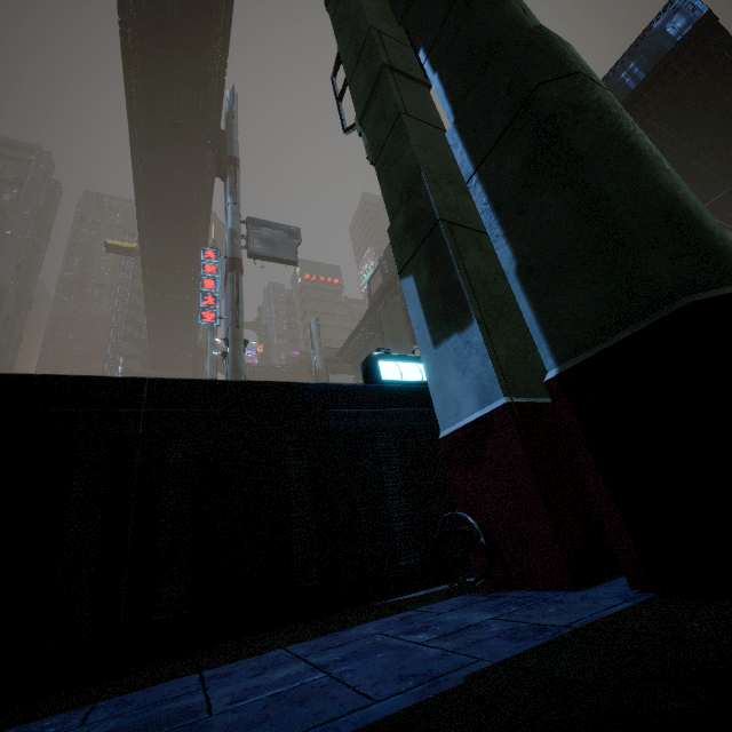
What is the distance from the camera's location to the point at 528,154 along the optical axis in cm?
244

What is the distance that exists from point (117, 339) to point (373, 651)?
72.9 metres

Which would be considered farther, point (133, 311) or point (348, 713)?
point (133, 311)

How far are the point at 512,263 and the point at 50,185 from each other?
9359 centimetres

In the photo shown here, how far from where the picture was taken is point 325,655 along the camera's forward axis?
5.52 ft

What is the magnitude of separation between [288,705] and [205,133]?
32.3 m

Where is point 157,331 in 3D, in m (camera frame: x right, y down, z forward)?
(-26.52, -4.43, 46.50)

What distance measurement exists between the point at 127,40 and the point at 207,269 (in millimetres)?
15657

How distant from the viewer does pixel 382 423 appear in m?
3.71

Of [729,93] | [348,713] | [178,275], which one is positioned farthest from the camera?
[178,275]

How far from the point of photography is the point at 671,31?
40.4 feet

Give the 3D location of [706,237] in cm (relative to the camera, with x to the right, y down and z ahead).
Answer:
(162, -61, 174)

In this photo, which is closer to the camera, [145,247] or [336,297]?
[145,247]

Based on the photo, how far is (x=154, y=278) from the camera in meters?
38.5

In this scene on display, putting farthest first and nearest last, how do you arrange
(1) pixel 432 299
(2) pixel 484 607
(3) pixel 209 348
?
(3) pixel 209 348
(1) pixel 432 299
(2) pixel 484 607

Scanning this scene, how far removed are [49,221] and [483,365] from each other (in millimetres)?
92323

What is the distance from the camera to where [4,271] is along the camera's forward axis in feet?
180

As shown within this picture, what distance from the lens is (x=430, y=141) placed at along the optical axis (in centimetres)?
408

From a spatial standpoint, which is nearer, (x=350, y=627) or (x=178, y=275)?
(x=350, y=627)

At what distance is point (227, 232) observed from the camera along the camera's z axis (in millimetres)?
23000

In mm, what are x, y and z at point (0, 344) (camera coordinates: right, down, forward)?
(-52761, -3055, 52844)

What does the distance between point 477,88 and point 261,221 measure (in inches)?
964

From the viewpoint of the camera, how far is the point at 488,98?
9.20 ft
